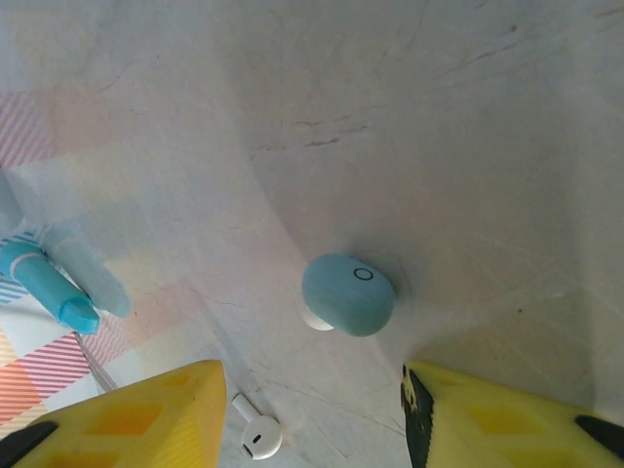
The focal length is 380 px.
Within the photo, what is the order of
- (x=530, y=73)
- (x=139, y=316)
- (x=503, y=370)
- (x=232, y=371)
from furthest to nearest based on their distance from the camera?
(x=139, y=316) → (x=232, y=371) → (x=503, y=370) → (x=530, y=73)

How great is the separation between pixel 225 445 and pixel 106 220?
0.152 m

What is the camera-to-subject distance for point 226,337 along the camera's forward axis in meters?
0.163

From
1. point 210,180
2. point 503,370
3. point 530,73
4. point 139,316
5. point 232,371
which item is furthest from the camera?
point 139,316

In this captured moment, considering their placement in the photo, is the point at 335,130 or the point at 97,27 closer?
the point at 335,130

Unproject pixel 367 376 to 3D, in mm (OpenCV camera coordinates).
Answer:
(16, 39, 105)

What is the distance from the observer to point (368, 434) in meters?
0.116

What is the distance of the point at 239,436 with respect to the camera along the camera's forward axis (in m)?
0.206

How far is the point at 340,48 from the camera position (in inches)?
2.79

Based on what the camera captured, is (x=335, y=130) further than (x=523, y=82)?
Yes

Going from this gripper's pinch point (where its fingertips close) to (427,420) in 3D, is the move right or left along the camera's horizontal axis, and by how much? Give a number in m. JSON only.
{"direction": "right", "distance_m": 0.022}

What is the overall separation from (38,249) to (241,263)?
0.439 m

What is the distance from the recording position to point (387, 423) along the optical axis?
10.7cm

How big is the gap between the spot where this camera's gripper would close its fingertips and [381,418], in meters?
0.030

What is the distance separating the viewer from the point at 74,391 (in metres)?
0.616

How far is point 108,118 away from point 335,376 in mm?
139

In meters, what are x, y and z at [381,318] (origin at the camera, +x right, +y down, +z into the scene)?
(0.016, 0.017, 0.080)

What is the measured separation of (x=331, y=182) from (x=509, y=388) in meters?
0.055

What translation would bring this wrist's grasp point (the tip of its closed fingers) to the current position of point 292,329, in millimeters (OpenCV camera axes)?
(-6, -5, 30)

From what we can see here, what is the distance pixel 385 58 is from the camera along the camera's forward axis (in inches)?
2.59

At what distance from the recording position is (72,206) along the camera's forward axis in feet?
0.883

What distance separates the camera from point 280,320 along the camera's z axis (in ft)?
0.413

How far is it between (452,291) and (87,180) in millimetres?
216

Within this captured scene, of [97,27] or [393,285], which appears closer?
[393,285]

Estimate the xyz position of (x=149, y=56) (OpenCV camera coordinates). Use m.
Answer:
(-0.049, -0.056, 0.119)

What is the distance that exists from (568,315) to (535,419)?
0.061 feet

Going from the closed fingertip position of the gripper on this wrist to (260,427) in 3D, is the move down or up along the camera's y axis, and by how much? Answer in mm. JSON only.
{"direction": "down", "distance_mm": 44}
